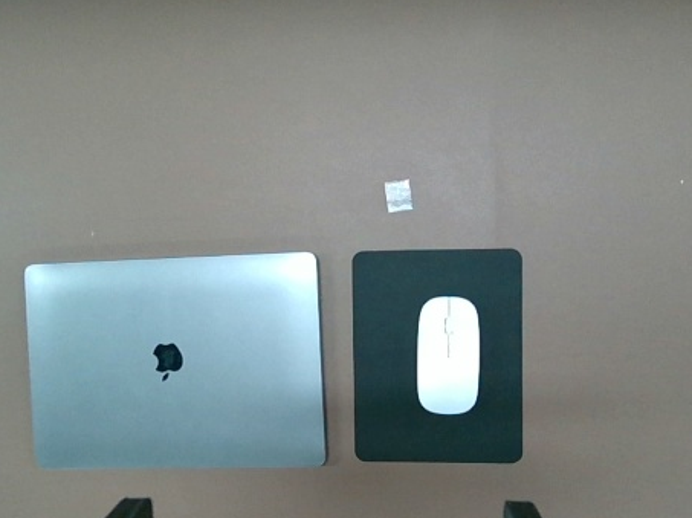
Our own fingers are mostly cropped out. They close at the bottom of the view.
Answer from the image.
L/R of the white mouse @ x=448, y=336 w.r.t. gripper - right
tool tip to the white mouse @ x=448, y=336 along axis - 41 centimetres
